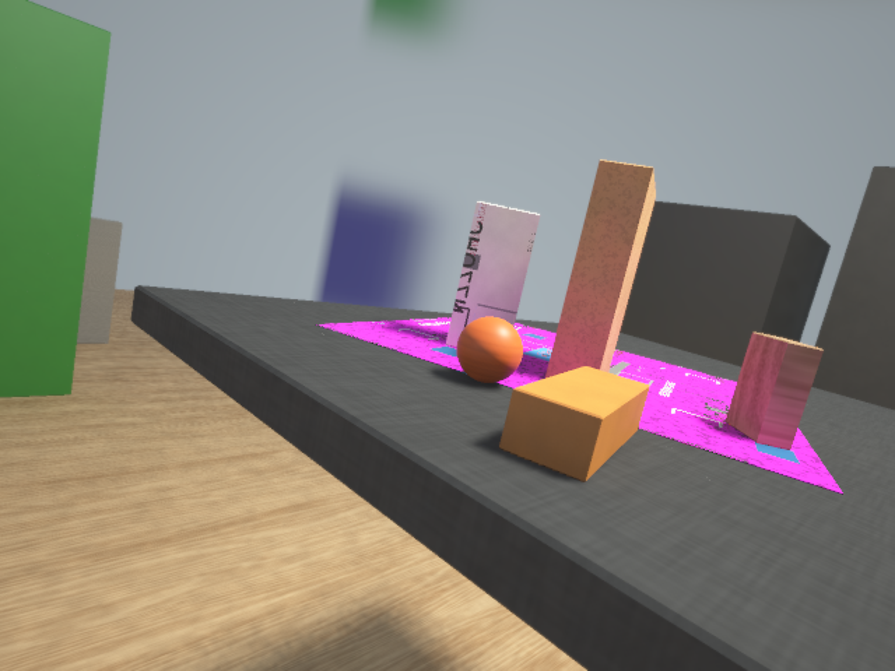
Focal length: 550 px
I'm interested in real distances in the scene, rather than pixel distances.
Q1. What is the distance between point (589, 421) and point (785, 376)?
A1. ~0.186 m.

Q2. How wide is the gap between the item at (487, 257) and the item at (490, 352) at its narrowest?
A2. ~0.074 m.

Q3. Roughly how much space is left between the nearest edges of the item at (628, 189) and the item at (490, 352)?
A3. ~0.047 m.

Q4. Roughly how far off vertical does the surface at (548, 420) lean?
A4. ~0°.

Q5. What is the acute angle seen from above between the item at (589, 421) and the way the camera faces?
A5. ~28°.

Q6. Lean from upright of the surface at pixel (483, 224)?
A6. ~0°.

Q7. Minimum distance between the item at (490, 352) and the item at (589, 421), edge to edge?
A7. ~0.035 m.

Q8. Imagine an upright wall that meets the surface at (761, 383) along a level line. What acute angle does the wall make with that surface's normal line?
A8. ~90°.

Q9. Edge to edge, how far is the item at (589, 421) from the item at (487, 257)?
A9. ~0.115 m.

